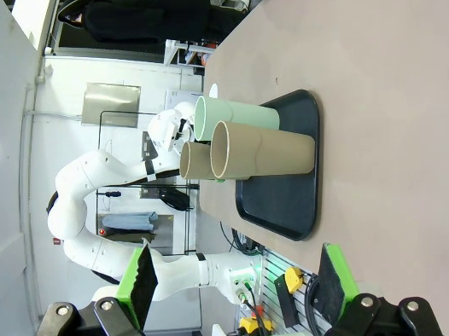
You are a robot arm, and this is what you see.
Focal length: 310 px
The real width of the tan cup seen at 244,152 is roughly 2.7 in.
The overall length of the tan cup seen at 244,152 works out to 6.6 in.
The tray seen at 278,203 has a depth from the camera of 23.9 in.
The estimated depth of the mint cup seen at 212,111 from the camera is 21.5 in.
